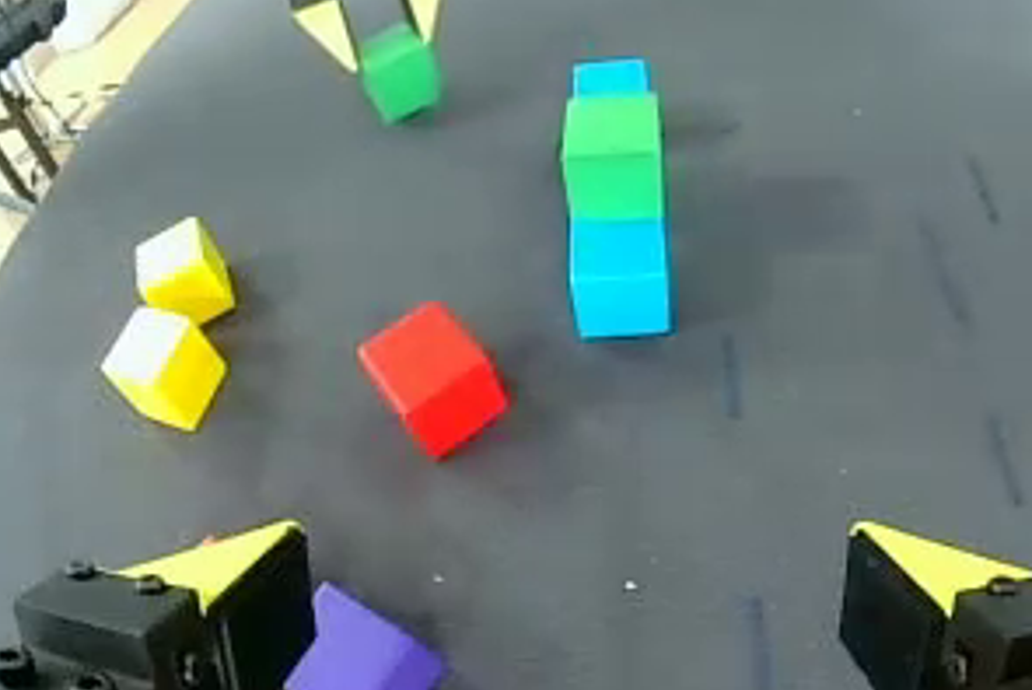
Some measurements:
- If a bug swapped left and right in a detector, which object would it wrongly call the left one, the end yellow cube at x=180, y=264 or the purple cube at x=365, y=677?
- The purple cube
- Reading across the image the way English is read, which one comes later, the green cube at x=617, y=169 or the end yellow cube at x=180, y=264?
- The green cube
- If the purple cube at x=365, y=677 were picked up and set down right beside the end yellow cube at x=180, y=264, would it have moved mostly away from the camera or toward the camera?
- Away from the camera
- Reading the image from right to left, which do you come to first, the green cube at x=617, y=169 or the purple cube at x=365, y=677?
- The green cube
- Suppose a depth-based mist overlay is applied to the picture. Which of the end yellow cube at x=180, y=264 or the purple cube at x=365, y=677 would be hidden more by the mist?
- The end yellow cube
